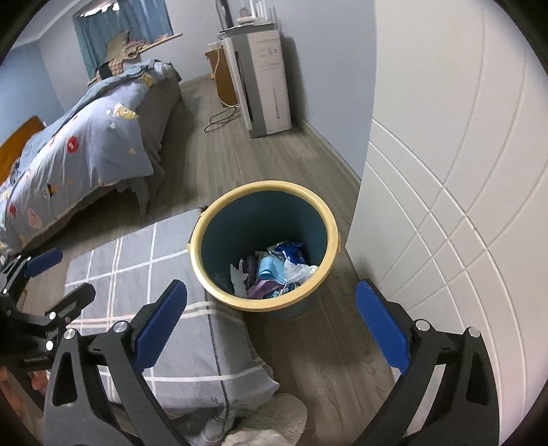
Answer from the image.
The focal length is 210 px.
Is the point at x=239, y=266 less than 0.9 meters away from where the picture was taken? Yes.
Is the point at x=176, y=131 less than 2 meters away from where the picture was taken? Yes.
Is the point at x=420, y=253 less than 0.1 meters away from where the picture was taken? No.
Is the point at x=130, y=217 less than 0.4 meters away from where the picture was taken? No.
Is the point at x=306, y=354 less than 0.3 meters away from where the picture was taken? No.
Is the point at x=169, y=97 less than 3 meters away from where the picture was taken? Yes.
